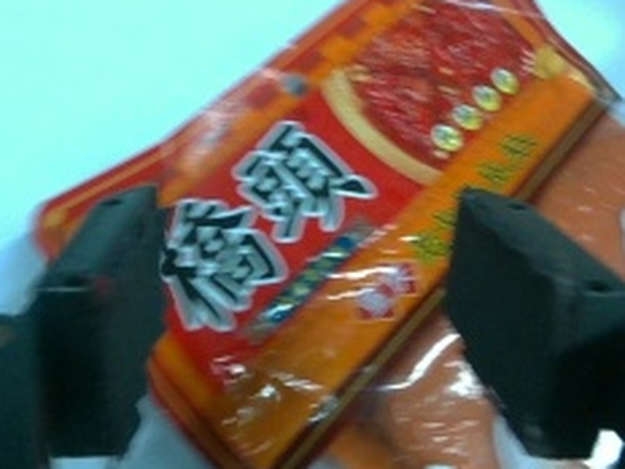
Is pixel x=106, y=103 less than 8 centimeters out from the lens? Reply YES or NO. NO
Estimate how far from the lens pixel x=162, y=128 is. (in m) approx. 0.181 meters
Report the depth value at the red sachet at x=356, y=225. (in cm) approx. 16.6 centimeters
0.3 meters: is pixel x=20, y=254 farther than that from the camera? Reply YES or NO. NO
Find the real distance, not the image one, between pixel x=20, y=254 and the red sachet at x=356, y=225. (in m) approx. 0.094 meters
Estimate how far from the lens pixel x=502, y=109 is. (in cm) approx. 19.0 centimeters
